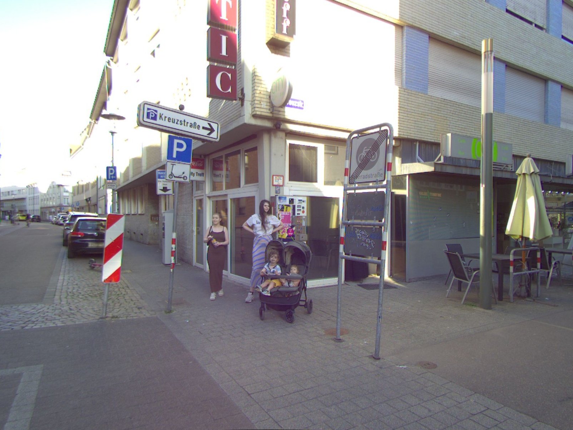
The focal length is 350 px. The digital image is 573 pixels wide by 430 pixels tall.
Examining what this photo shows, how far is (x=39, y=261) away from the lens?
35.0 ft

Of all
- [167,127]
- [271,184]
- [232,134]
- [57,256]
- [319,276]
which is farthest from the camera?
[57,256]

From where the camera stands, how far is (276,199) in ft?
21.4

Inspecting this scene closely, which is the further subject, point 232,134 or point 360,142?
point 232,134

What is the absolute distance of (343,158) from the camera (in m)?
4.59

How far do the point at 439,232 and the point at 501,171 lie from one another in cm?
213

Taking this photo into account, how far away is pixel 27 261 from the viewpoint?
10434 mm

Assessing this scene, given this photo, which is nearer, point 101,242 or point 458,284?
point 101,242

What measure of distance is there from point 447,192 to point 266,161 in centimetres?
521

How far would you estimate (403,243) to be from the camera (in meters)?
8.27

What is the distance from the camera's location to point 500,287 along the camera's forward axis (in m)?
7.60

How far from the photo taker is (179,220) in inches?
456

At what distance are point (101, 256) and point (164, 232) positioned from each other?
224 inches

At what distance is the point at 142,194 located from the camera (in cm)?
1848

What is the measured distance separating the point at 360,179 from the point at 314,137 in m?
3.63

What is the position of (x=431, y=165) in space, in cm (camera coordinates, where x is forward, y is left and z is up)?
(775, -310, 102)

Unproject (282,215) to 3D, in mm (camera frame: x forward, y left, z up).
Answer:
(6620, 82, -7)

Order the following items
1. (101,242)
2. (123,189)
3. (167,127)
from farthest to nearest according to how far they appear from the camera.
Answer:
(123,189), (167,127), (101,242)

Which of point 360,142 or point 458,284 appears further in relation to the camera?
point 458,284

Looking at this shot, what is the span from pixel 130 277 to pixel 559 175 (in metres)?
12.4

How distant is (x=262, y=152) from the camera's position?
22.3 feet

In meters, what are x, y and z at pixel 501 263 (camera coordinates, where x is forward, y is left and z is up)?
(7.78, -4.59, -1.00)

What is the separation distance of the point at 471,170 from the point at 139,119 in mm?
7330
